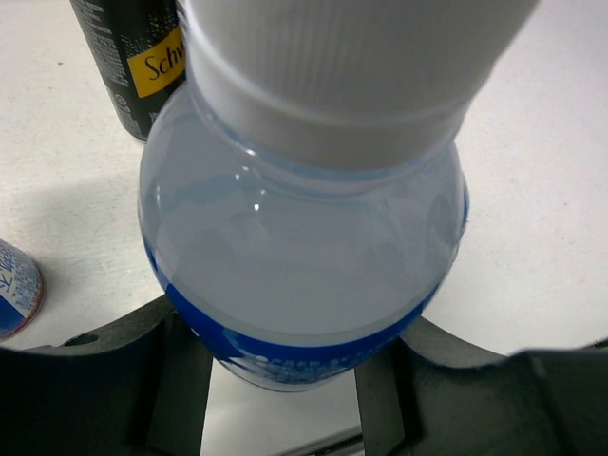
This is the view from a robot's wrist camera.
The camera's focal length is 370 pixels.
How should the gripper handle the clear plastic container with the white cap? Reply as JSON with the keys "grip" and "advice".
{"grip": "gentle but secure", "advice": "Hold it around the body and avoid squeezing hard, since the plastic could deform."}

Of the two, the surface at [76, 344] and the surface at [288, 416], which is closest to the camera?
The surface at [76, 344]

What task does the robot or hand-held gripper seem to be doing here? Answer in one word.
Grasping

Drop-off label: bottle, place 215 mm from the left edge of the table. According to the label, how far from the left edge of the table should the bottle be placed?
The label says to place it 215 mm from the left edge.

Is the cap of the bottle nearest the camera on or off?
The cap is on the bottle.

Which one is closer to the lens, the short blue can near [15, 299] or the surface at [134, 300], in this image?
The short blue can near [15, 299]

